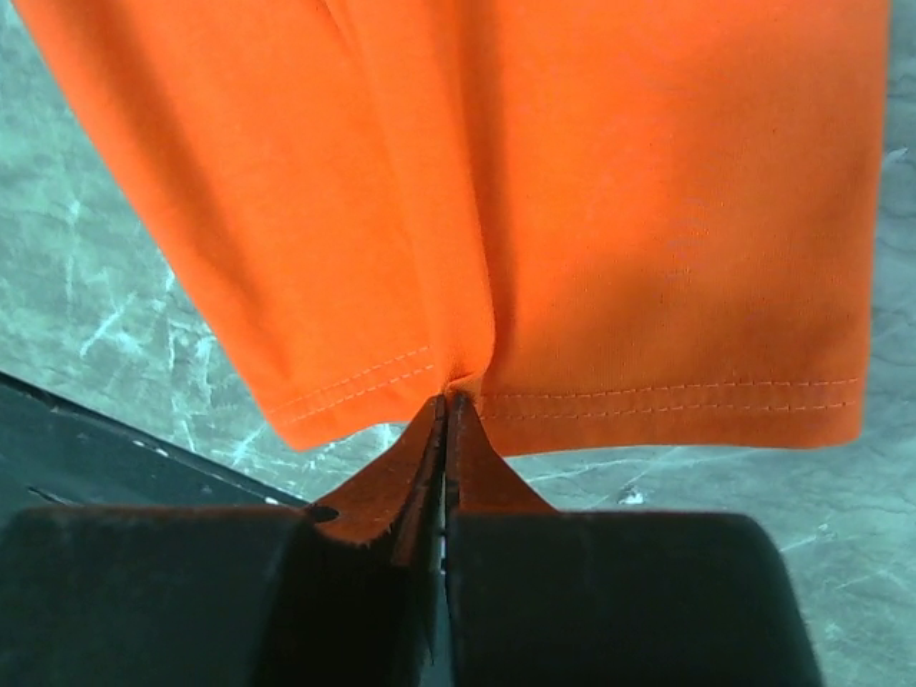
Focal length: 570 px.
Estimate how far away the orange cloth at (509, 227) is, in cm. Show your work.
Physical span ≈ 18.7 cm
Opposite edges: (148, 227), (872, 227)
Span in the image = 872 - 148 = 724 px
Depth = focal length * physical span / span in the image = 570 * 18.7 / 724 = 14.7 cm
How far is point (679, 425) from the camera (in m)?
0.16
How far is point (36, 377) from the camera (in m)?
0.24
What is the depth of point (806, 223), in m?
0.12
